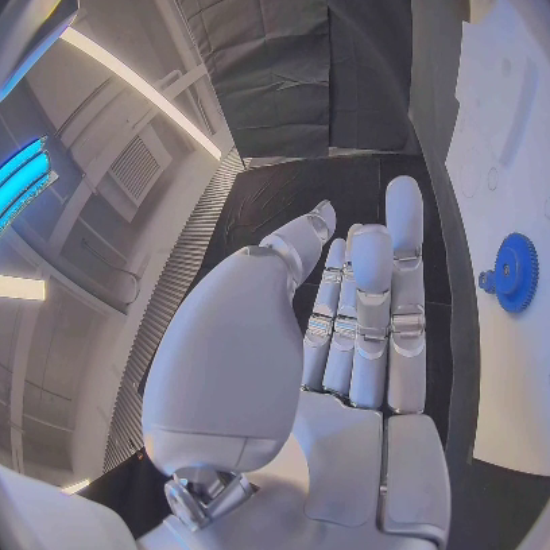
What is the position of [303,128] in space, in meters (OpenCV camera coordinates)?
(0.169, -0.723, 0.996)

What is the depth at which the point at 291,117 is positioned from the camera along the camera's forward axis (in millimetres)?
952

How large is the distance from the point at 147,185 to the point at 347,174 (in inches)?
79.23

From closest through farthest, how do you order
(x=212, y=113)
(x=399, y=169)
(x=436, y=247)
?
(x=436, y=247) → (x=399, y=169) → (x=212, y=113)

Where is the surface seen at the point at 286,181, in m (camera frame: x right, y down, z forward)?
(0.077, -0.536, 1.252)

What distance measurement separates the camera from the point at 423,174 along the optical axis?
83.9 cm

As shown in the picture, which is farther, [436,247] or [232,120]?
[232,120]

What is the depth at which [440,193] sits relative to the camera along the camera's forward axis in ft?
0.908

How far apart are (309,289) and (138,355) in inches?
58.69

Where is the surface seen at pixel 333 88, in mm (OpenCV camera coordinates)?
(297, -802, 765)

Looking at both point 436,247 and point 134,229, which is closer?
point 436,247

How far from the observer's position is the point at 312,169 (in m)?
1.197

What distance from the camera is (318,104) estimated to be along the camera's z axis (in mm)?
839

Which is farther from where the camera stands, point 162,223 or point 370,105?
point 162,223

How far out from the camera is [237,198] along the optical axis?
55.66 inches

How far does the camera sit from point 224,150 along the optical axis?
2.133 metres

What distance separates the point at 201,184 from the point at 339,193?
1699 millimetres

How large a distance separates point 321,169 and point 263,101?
20.35 inches

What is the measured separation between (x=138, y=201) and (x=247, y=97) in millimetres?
1540

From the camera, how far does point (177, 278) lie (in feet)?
4.855

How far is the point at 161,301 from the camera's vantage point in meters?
1.453

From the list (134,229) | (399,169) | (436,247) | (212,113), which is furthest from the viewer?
(212,113)

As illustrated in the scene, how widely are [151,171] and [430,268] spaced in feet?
8.350
